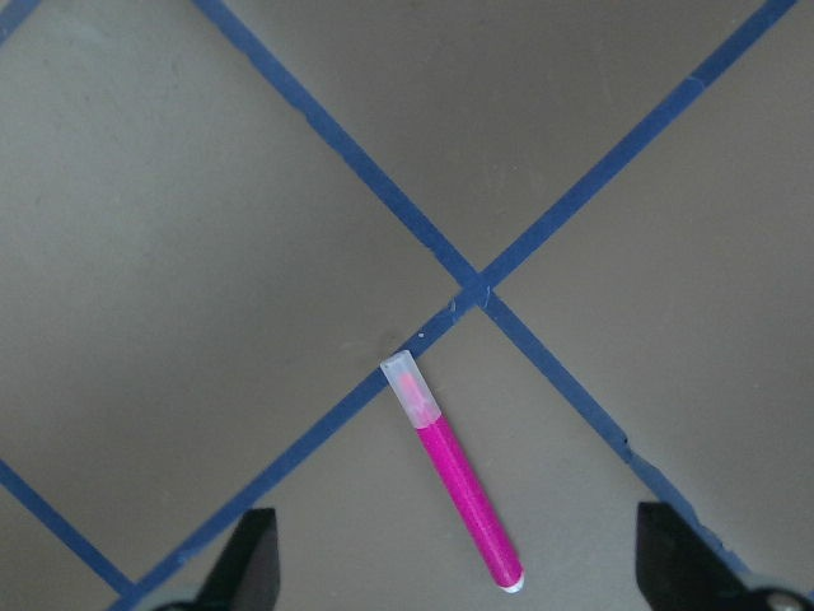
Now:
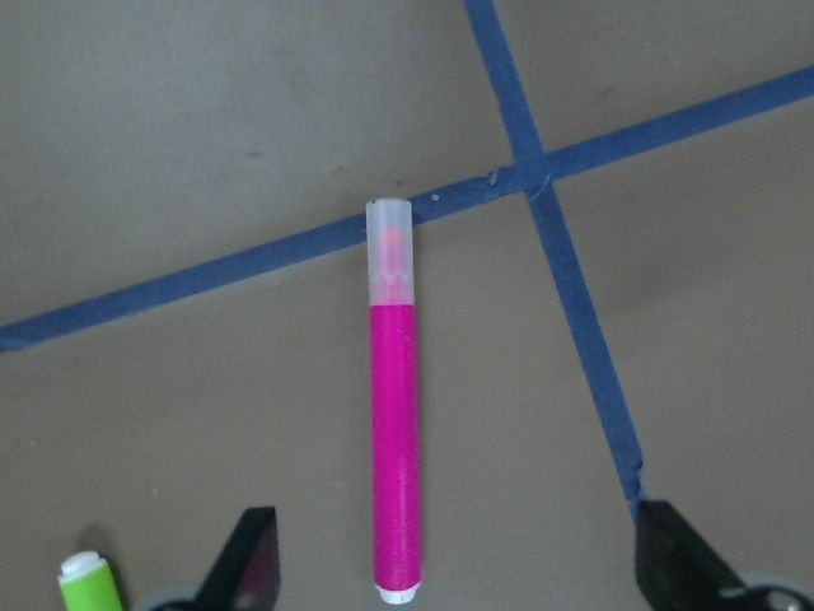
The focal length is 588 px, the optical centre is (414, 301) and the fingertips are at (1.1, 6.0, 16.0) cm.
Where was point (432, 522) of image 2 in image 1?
[513, 532]
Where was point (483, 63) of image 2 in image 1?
[410, 230]
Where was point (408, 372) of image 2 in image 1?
[460, 461]
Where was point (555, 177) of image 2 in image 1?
[493, 286]
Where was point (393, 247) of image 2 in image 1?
[412, 387]
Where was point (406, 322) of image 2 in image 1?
[442, 430]
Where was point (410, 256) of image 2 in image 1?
[424, 385]
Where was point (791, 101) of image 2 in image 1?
[627, 162]
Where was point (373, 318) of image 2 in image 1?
[421, 437]
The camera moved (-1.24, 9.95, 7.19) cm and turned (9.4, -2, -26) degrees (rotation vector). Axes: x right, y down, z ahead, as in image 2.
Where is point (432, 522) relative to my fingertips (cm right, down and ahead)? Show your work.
Match in image 1: (513, 532)
Lens distortion: small
Without the rotation = (513, 532) rotated by (-9.4, 2, 26) degrees = (398, 678)
Shift in y = 678 − 522 = 156 px
Pixels from centre = 678 − 301 = 377 px
Depth = (focal length × move down − pixels from centre × move ahead) / shift = (588 × 9.95 − 377 × 7.19) / 156 = (5850.6 − 2710.63) / 156 = 3139.97 / 156 = 20.1 cm
Right of the camera = (x − centre x) × depth / focal length = (432 − 414) × 20.1 / 588 = 0.6 cm
Down from the camera = (y − centre y) × depth / focal length = (522 − 301) × 20.1 / 588 = 7.6 cm
Offset = (right, down, depth) − fingertips = (0.6, 7.6, 20.1) − (1.1, 6.0, 16.0) = (-0.5, 1.6, 4.1) cm
Between the fingers? no
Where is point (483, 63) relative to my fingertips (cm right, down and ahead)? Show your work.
Match in image 1: (410, 230)
Lens distortion: small
Without the rotation = (410, 230) rotated by (-9.4, 2, 26) degrees = (440, 334)
Shift in y = 334 − 63 = 271 px
Pixels from centre = 334 − 301 = 33 px
Depth = (focal length × move down − pixels from centre × move ahead) / shift = (588 × 9.95 − 33 × 7.19) / 271 = (5850.6 − 237.27) / 271 = 5613.33 / 271 = 20.7 cm
Right of the camera = (x − centre x) × depth / focal length = (483 − 414) × 20.7 / 588 = 2.4 cm
Down from the camera = (y − centre y) × depth / focal length = (63 − 301) × 20.7 / 588 = -8.4 cm
Offset = (right, down, depth) − fingertips = (2.4, -8.4, 20.7) − (1.1, 6.0, 16.0) = (1.3, -14.4, 4.7) cm
Between the fingers? no
